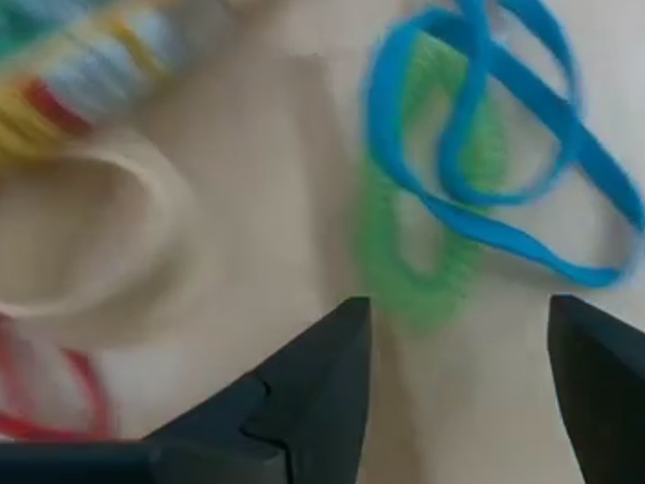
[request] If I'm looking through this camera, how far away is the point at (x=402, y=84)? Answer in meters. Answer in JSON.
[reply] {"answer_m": 0.124}
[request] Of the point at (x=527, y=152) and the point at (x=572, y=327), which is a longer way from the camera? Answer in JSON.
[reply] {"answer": "point at (x=527, y=152)"}
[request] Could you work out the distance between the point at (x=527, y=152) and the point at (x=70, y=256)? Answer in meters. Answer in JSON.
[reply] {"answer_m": 0.096}
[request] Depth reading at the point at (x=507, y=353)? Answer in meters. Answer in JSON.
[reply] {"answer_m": 0.119}
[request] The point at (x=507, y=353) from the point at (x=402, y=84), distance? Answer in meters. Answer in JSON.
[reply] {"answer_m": 0.061}
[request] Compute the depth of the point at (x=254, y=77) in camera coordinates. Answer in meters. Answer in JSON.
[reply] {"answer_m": 0.131}
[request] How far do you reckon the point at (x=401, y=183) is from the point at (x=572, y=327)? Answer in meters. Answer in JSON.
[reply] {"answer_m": 0.049}
